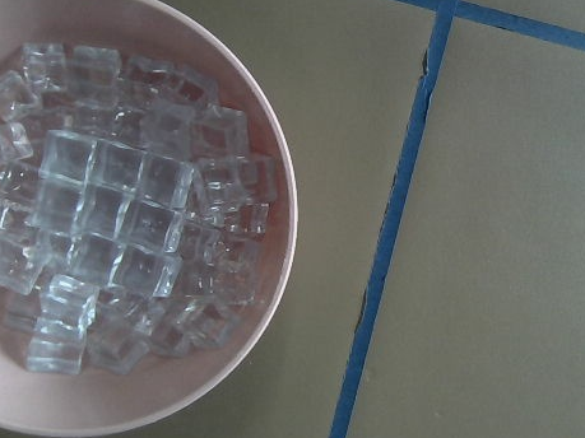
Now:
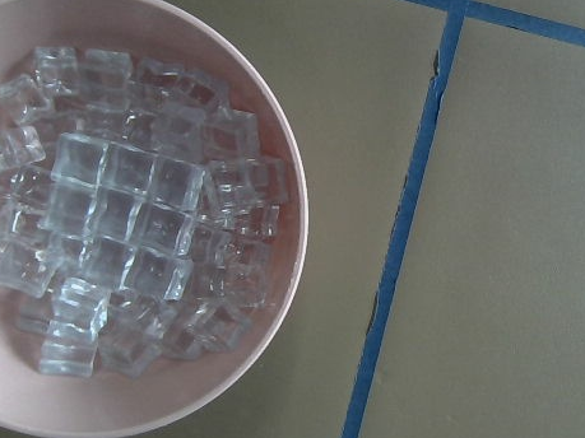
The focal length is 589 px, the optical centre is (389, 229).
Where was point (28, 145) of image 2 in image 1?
[16, 142]
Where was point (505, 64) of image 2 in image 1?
[493, 64]
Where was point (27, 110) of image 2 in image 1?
[15, 106]
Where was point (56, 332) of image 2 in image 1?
[44, 330]
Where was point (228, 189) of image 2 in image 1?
[217, 186]
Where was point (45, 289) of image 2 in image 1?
[32, 286]
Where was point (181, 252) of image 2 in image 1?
[170, 249]
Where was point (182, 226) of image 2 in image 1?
[171, 223]
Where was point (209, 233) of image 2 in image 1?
[198, 231]
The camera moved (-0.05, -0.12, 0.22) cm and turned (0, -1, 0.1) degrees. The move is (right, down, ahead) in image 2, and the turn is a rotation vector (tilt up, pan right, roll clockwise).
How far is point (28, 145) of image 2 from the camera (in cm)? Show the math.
Match in image 1: (16, 142)
Lens distortion: small
With the camera's turn undone = (16, 142) rotated by (0, 1, -0.1) degrees = (30, 144)
Shift in x = 30 - 28 = 2 px, too small to triangulate
Depth by eye ~ 30.3 cm
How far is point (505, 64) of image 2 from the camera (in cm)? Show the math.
Match in image 1: (493, 64)
Lens distortion: small
With the camera's turn undone = (493, 64) rotated by (0, 1, -0.1) degrees = (503, 63)
Shift in x = 503 - 505 = -2 px, too small to triangulate
Depth by eye ~ 35.2 cm
